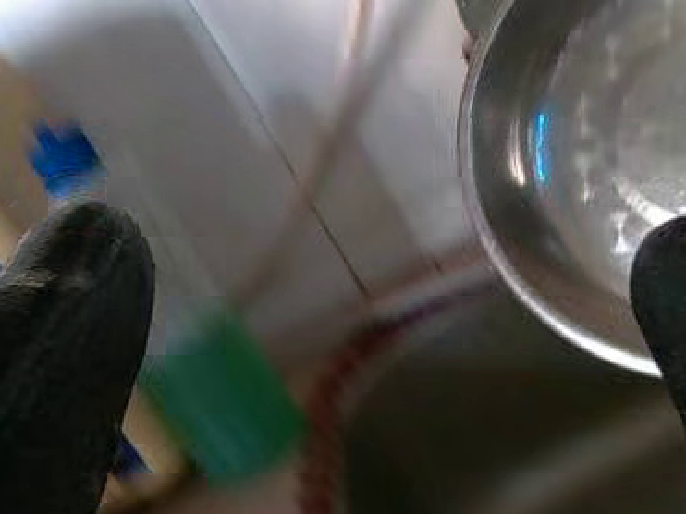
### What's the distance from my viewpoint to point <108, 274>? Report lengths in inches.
3 in

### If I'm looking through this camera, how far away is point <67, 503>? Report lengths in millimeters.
74 mm

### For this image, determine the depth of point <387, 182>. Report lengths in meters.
0.54 m

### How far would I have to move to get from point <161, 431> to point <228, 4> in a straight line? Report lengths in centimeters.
29 cm

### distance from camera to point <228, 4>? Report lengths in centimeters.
51 cm

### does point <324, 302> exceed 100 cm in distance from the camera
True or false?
false

